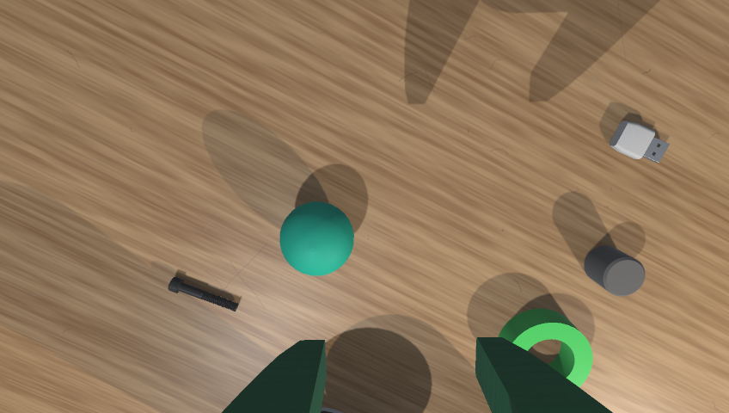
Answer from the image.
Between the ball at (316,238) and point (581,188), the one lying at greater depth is point (581,188).
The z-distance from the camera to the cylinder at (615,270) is 24.2 centimetres.
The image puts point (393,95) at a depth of 24.6 centimetres.
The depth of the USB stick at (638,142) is 24.3 centimetres.
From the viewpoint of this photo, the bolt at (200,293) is 26.6 centimetres away.
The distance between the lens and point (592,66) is 24.2 centimetres.
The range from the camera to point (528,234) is 26.4 centimetres.
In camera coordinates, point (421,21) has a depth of 23.8 centimetres.
